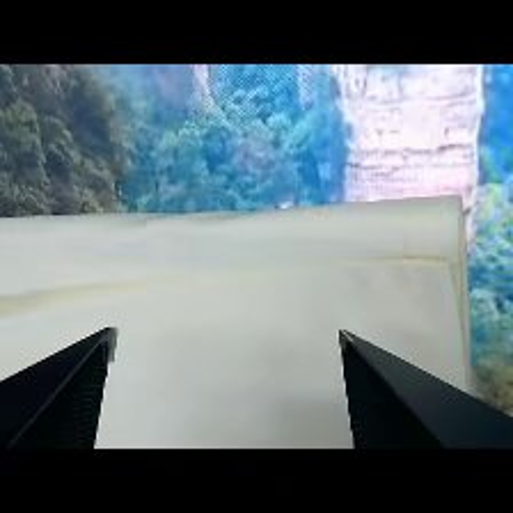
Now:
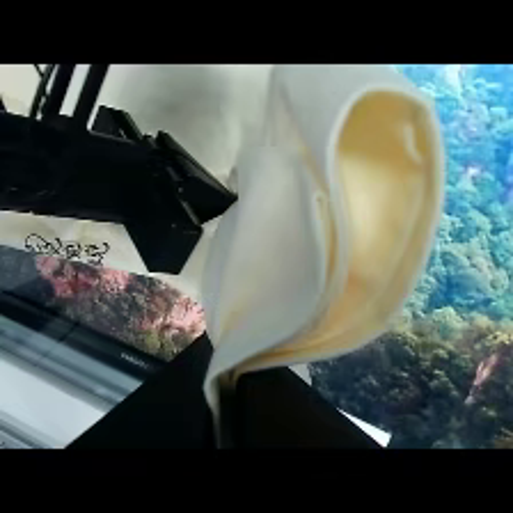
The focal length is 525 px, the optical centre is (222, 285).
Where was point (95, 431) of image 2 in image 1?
on the gripper
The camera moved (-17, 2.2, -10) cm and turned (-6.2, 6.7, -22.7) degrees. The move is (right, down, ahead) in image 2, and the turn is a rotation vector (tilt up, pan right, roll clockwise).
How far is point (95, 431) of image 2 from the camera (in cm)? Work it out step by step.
Same point in image 1: it moves with the camera, so can't triangulate
Estimated depth ≈ 14.6 cm
